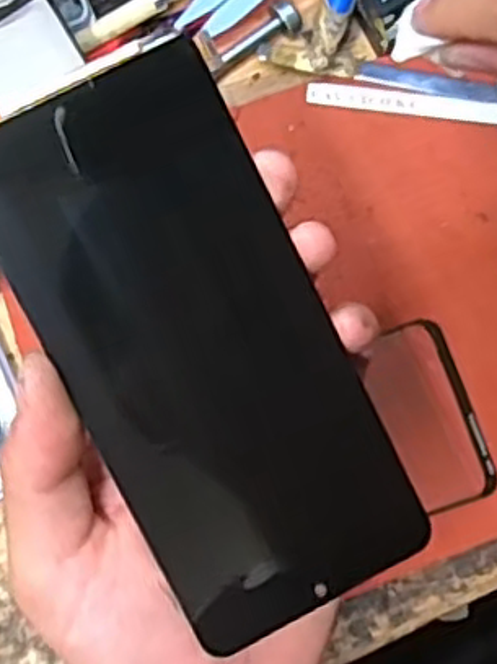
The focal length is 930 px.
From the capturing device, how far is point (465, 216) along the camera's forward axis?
0.391 meters

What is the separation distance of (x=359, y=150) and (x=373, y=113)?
0.72 inches

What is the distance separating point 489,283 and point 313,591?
169mm

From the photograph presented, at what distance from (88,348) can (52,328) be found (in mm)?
11

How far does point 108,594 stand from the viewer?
0.840ft

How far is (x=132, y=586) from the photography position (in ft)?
0.847

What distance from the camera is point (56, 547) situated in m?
0.252

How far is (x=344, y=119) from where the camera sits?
0.399 m

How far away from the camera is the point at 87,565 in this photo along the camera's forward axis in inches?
10.06

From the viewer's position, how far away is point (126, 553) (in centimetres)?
25.9

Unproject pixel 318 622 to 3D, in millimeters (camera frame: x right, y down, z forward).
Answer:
(21, 85, 289)

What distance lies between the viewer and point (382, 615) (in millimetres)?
369

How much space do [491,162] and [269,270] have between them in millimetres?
182

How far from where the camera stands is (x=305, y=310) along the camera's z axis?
25.5 centimetres

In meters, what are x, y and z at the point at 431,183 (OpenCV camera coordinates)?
(0.078, -0.064, 0.396)

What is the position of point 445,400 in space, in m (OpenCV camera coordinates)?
(0.078, 0.026, 0.376)

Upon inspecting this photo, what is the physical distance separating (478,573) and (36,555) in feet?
0.622
